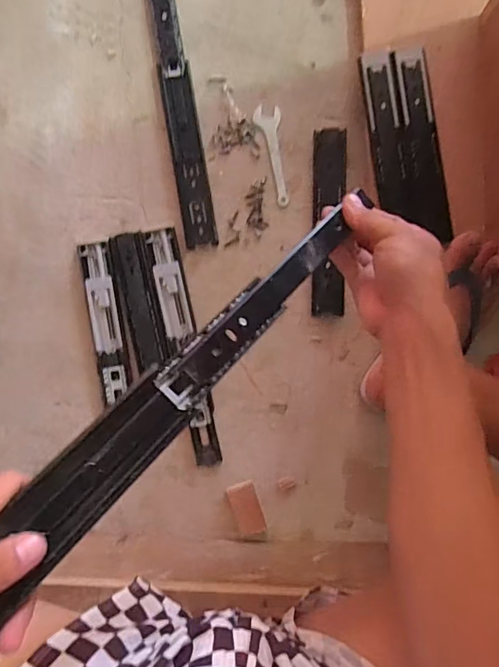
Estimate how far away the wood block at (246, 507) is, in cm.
66.2
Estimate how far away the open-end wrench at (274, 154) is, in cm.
66.8
